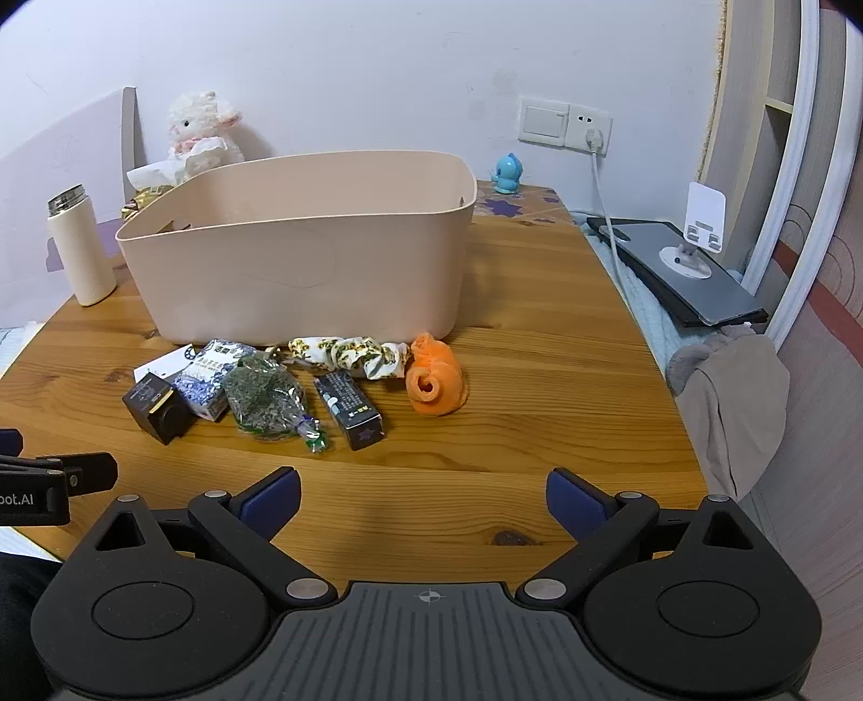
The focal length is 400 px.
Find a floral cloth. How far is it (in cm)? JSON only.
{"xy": [370, 358], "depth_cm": 26.0}
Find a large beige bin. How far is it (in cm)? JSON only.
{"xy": [349, 242], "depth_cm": 23.6}
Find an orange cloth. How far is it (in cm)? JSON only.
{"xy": [436, 380], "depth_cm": 25.3}
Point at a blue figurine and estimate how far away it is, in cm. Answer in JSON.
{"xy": [511, 169], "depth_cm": 59.4}
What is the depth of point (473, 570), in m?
0.191
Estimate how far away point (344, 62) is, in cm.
52.9
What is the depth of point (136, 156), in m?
0.605
